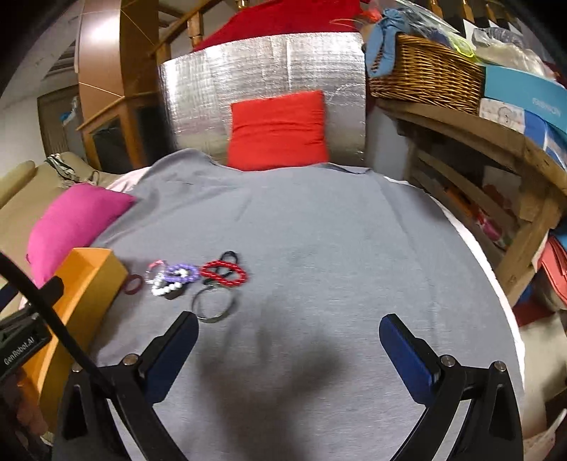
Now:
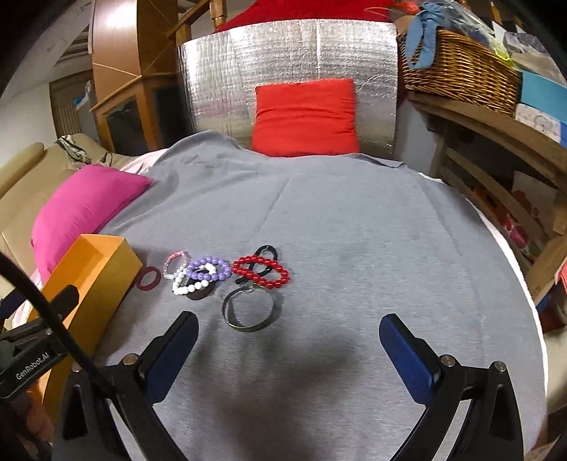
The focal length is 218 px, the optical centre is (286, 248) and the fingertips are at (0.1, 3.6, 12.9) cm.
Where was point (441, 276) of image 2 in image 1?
[391, 270]
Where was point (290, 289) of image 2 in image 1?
[247, 287]
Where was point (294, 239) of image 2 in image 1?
[254, 245]
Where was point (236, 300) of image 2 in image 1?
[202, 298]
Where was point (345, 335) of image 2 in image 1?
[293, 324]
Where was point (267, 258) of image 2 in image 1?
[229, 262]
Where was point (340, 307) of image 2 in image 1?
[290, 301]
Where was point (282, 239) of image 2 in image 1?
[244, 245]
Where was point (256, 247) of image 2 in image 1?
[221, 253]
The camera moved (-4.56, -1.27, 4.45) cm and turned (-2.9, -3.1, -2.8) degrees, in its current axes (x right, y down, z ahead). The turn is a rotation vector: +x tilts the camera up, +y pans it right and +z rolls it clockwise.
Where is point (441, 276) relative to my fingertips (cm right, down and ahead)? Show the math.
In image 1: (391, 270)
Lens distortion: too large to triangulate
Depth by eye ≈ 25.4 cm
Right of the camera ≈ 22.2 cm
Down from the camera ≈ 4.0 cm
Offset = (right, down, depth) − fingertips = (22.2, 4.0, 25.4) − (0.1, 3.6, 12.9) = (22.1, 0.4, 12.5) cm
Would the fingertips close on that exact spot? no
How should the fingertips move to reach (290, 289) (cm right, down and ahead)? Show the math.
In image 1: (247, 287)
Lens distortion: small
Without the rotation = (247, 287) rotated by (2.9, 3.1, 2.8) degrees = (258, 274)
Disparity in x = 258 − 290 = -32 px
Pixels from centre = 258 − 286 = -28 px
Depth = (focal length × move right − pixels from centre × move ahead) / disparity = (218 × (-4.56) − (-28) × 4.45) / (-32) = (-994.08 − (-124.6)) / (-32) = -869.48 / (-32) = 27.2 cm
Right of the camera = (x − centre x) × depth / focal length = (290 − 286) × 27.2 / 218 = 0.5 cm
Down from the camera = (y − centre y) × depth / focal length = (289 − 248) × 27.2 / 218 = 5.1 cm
Offset = (right, down, depth) − fingertips = (0.5, 5.1, 27.2) − (0.1, 3.6, 12.9) = (0.4, 1.5, 14.3) cm
Would the fingertips close on that exact spot? no
